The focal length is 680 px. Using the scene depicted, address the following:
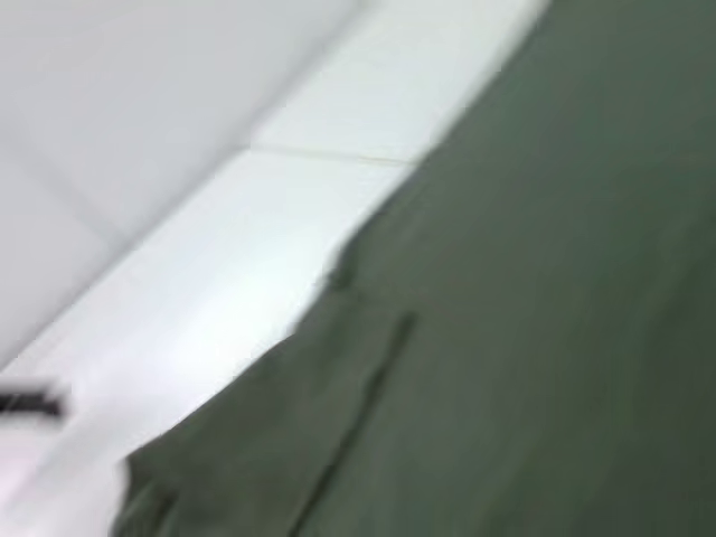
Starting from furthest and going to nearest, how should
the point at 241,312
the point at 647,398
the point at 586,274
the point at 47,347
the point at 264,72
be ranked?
the point at 264,72 > the point at 47,347 > the point at 241,312 > the point at 586,274 > the point at 647,398

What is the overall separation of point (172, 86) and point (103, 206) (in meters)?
0.165

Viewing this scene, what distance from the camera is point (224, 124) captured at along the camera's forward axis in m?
0.866

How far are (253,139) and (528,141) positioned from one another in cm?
42.9

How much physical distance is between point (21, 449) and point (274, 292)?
262mm

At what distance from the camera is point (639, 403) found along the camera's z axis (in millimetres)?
344

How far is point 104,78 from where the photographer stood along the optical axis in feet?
2.528

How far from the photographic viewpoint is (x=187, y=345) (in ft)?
2.001

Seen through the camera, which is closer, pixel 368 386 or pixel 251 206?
pixel 368 386

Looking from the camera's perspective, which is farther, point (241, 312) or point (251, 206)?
point (251, 206)

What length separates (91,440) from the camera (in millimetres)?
567

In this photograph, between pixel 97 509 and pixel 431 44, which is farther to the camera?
pixel 431 44

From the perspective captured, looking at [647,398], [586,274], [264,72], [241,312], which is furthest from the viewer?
[264,72]

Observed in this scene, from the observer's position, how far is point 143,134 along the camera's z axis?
0.808 m

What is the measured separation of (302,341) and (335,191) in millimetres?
232

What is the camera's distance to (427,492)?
361 millimetres

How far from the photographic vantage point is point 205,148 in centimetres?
85.7

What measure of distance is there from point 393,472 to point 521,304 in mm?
138

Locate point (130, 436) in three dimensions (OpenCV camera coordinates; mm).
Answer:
(-186, 133, 543)

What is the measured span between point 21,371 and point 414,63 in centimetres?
57.2

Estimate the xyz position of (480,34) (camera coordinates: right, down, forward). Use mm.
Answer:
(136, -277, 802)

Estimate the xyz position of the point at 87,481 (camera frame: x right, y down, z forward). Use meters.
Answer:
(-0.212, 0.162, 0.524)

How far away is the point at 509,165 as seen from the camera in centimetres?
57.1
